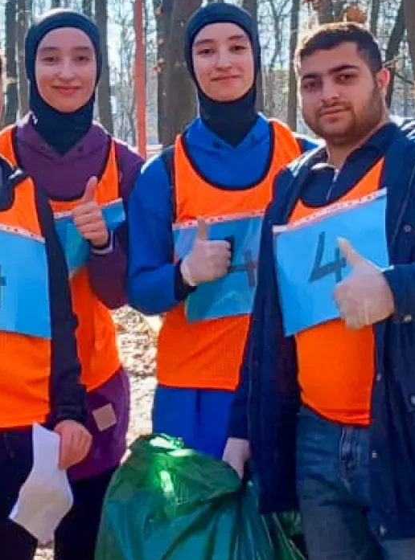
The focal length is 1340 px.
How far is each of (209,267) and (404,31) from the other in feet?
43.7

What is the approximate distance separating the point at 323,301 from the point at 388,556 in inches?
22.9

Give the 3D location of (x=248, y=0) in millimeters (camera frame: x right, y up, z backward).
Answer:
(604, 4192, -20259)

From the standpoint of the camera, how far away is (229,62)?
354cm

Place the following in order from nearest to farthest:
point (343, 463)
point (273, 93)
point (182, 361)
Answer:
point (343, 463), point (182, 361), point (273, 93)

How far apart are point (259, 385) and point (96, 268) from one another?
0.67 meters

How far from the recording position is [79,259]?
3635mm

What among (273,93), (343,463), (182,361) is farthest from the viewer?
(273,93)

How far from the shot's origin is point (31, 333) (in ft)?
10.8

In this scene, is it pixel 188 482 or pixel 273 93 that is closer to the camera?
pixel 188 482

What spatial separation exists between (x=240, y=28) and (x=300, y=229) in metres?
0.73

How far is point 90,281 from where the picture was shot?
3651 mm

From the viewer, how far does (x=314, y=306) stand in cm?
302

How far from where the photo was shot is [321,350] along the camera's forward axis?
304 centimetres

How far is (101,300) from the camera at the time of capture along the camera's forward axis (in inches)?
146

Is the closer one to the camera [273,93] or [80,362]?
[80,362]

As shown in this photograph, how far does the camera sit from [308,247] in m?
3.05

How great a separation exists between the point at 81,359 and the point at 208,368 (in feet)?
1.32

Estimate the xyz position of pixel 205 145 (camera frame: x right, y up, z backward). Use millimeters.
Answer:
(-6, 360, -3591)

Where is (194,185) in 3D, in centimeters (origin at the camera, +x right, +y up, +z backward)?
(-4, 25, -355)

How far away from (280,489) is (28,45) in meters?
1.46

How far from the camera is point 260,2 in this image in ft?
141

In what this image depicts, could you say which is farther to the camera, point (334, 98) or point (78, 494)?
point (78, 494)
